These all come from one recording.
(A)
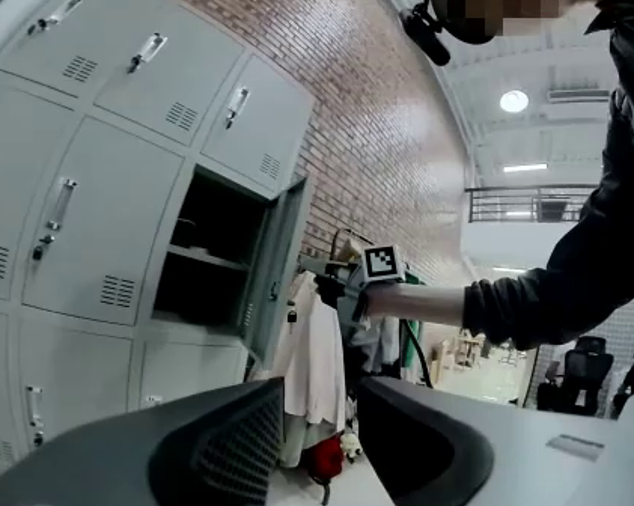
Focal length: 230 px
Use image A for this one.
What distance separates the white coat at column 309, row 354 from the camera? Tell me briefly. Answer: I'd estimate 0.90m.
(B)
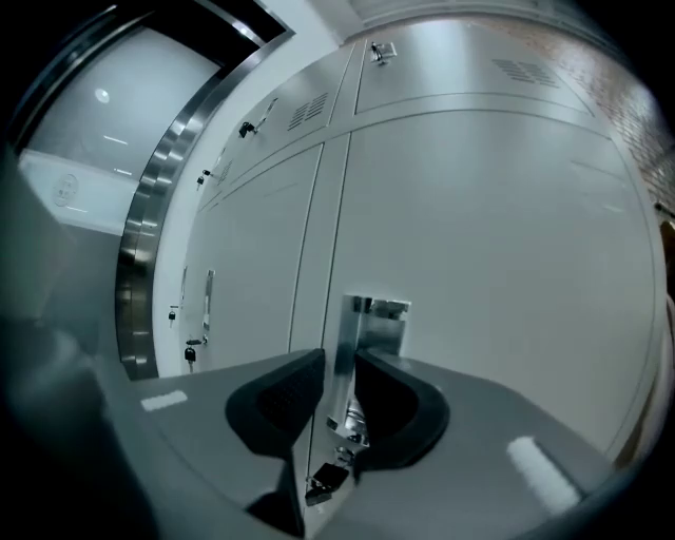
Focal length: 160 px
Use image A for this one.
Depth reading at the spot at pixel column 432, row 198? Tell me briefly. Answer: That's 2.61m.
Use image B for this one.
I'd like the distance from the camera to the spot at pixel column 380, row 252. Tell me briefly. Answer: Close to 0.10m.
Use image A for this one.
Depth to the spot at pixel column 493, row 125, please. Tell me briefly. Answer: Roughly 3.42m.
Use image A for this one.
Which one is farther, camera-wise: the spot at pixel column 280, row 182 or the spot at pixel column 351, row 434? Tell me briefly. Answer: The spot at pixel column 351, row 434 is more distant.
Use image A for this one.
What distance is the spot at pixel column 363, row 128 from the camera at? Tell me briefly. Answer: That's 1.67m.
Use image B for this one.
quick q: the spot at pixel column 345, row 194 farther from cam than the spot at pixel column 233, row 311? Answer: No.
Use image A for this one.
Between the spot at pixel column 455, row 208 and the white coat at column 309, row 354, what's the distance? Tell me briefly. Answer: roughly 3.46m
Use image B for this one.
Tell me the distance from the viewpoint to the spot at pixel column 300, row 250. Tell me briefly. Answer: Estimated at 0.14m.
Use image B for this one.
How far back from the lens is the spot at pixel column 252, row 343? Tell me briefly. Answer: The spot at pixel column 252, row 343 sits about 0.16m away.
